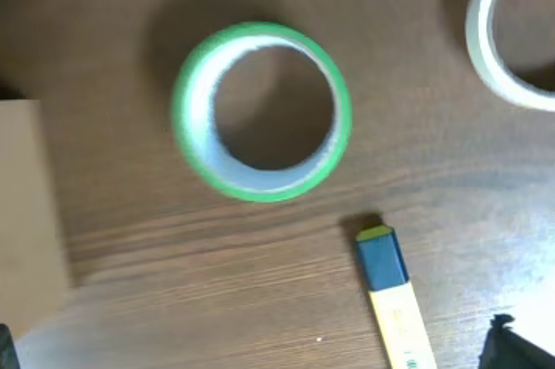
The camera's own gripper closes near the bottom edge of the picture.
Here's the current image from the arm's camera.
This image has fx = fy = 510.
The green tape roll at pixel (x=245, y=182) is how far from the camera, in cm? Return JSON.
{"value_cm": 27.3}
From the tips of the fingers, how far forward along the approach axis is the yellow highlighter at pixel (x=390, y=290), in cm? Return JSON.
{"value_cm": 16.9}
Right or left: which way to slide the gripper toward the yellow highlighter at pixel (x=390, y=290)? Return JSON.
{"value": "right"}
